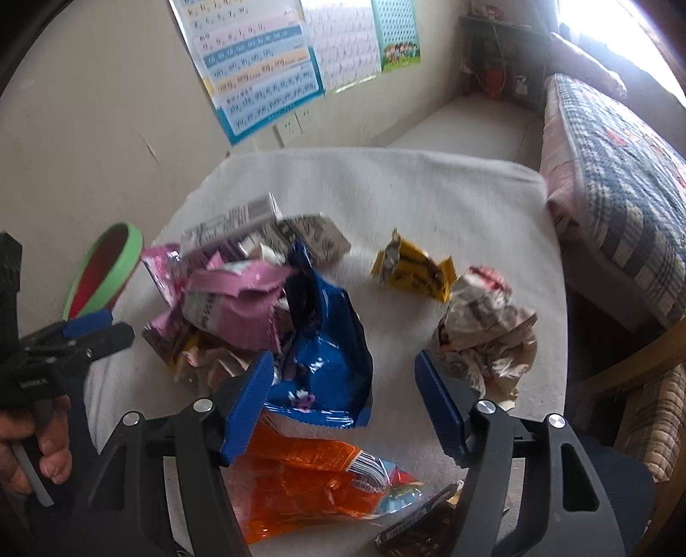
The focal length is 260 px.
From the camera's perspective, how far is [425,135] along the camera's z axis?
1.19 meters

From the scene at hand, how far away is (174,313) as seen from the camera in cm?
19.7

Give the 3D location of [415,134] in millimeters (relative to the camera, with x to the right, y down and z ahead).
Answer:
(383, -832, 1201)

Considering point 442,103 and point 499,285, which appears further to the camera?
point 442,103

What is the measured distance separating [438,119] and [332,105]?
0.87 meters

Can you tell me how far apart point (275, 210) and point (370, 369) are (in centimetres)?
17.1

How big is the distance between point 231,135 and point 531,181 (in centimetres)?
70.4

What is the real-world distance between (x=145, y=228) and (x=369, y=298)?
2.069ft

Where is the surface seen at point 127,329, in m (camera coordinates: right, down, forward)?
(-0.146, 0.027, 0.131)

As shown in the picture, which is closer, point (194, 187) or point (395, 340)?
point (395, 340)

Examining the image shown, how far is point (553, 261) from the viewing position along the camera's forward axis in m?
0.21

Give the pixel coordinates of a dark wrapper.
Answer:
(420, 531)

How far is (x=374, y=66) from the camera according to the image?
0.81 meters

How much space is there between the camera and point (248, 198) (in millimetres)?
339

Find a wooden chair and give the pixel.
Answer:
[634, 377]

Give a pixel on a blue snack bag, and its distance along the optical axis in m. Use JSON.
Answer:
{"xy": [325, 342], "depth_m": 0.138}

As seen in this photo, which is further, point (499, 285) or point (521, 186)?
point (521, 186)

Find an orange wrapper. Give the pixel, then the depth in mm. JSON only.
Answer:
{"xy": [309, 484], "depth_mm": 114}

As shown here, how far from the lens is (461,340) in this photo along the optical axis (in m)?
0.14

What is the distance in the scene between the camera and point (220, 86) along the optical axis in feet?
1.55

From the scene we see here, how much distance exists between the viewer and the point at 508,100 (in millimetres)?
1378
